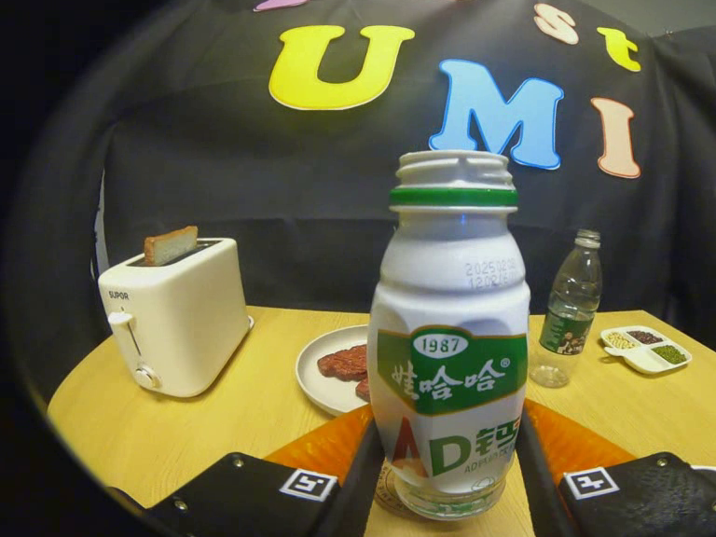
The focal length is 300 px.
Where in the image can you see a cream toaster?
(172, 318)

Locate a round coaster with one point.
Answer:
(389,497)

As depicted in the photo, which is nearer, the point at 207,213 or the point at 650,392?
the point at 650,392

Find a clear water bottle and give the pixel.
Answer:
[571,304]

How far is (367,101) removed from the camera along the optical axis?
1.723 feet

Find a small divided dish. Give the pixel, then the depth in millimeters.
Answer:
[646, 348], 295 millimeters

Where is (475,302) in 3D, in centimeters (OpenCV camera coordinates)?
(3.0, 1.0, 7.4)

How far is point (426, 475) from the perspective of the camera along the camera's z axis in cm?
8.6

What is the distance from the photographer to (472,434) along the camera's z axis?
8.1 cm

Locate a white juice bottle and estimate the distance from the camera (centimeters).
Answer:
[448, 346], 7.5 centimeters

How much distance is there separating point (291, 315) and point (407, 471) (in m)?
0.45

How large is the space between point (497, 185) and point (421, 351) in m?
0.06

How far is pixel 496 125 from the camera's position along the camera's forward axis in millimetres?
522

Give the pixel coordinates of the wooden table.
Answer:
(158, 439)

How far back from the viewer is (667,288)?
22.46 inches

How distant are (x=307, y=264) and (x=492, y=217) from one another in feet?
1.91

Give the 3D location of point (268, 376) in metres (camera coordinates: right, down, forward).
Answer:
(-0.121, 0.146, 0.340)

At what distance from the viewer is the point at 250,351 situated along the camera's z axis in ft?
1.30

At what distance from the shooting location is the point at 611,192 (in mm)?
530

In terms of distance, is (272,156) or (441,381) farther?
(272,156)

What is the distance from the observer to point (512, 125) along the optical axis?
0.52 m

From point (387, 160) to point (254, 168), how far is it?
28.3cm

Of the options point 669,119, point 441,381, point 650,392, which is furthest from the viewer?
point 669,119
